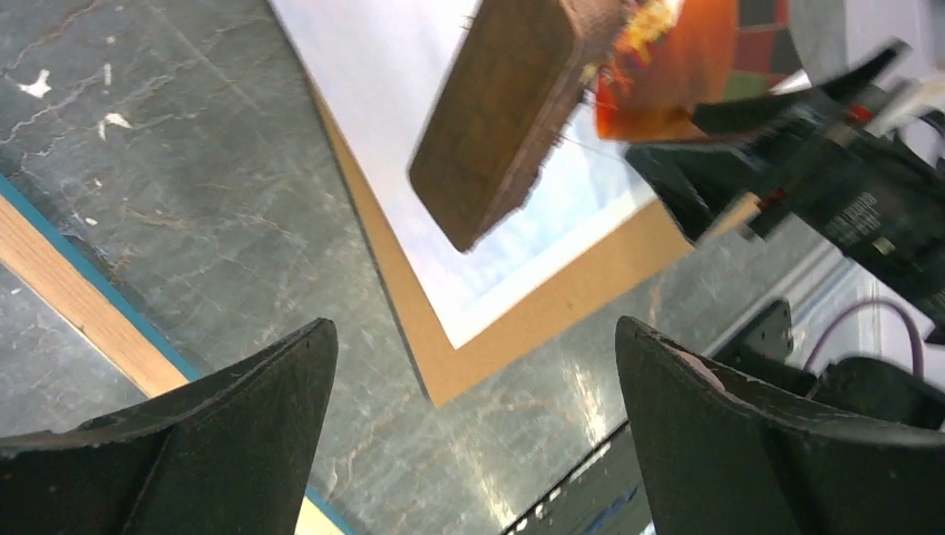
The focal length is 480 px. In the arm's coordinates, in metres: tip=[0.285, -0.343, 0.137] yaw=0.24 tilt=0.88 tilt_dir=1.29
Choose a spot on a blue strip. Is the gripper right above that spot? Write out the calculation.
Blue strip: pixel (15, 197)
Spot straight below the gripper: (354, 273)
Error right in the image ≈ -0.128 m
Error up in the image ≈ 0.042 m
Image right, in the arm's axes = (cos(yaw), sin(yaw)) = (cos(0.24), sin(0.24)) = (0.971, 0.238)
Image up, in the arm's axes = (-sin(yaw), cos(yaw)) = (-0.238, 0.971)
Move = error right × image right + error up × image up = -0.128 × (0.971, 0.238) + 0.042 × (-0.238, 0.971) = (-0.134, 0.010) m
Target = tip + move = (0.285, -0.343) + (-0.134, 0.010) = (0.151, -0.333) m
Length of the move = √((-0.134)² + 0.010²) = 0.134 m
Lined up (within 0.02 m)? 0.134 ≥ 0.02, so no
